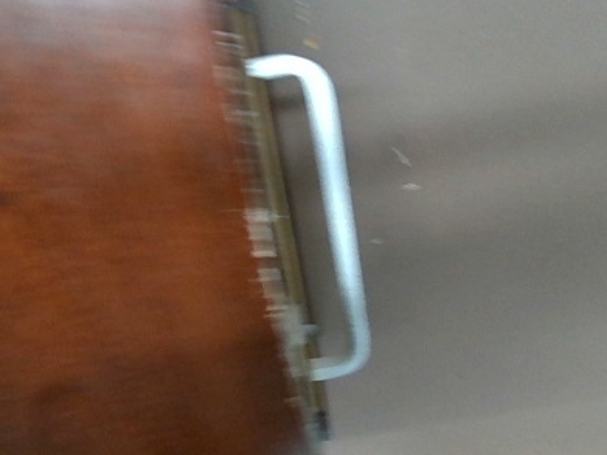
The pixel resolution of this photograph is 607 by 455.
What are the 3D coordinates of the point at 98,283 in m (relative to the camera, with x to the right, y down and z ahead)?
(-0.084, 0.023, 0.241)

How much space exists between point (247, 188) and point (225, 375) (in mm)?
84

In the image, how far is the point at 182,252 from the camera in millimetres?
238

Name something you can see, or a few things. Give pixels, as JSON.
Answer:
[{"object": "drawer", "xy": [289, 298]}]

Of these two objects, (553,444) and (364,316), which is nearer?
(364,316)

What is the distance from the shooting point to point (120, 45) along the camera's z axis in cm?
21.2

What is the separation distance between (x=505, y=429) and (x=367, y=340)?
155 mm

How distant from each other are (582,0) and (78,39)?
1.111ft

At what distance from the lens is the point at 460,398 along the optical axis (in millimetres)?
512

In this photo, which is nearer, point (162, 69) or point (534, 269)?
point (162, 69)

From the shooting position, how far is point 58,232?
0.233 meters

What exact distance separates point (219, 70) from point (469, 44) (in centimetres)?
25.6

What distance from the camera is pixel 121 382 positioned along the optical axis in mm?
257

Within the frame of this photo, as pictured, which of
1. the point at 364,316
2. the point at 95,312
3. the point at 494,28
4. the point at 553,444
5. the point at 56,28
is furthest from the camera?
the point at 553,444

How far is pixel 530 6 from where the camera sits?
41.5 cm

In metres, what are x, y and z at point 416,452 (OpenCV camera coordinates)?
(0.101, 0.202, 0.528)

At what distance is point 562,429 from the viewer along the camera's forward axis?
20.62 inches

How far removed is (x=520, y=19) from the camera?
41.7cm
